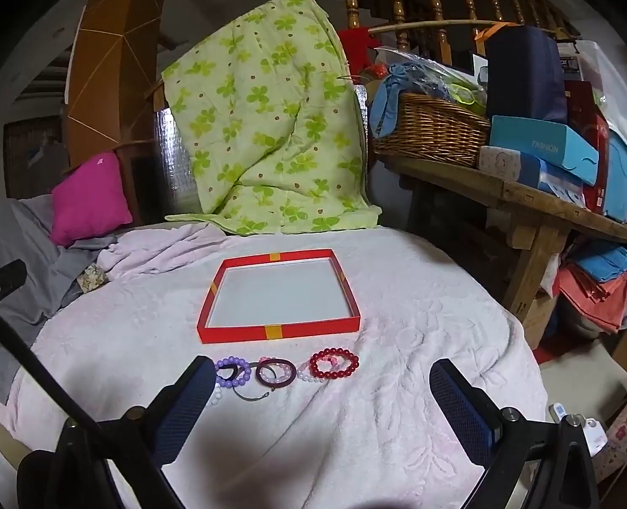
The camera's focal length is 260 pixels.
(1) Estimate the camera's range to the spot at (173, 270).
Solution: 67.1 cm
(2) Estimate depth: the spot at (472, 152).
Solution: 65.7 cm
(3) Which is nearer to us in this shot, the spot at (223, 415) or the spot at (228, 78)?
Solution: the spot at (223, 415)
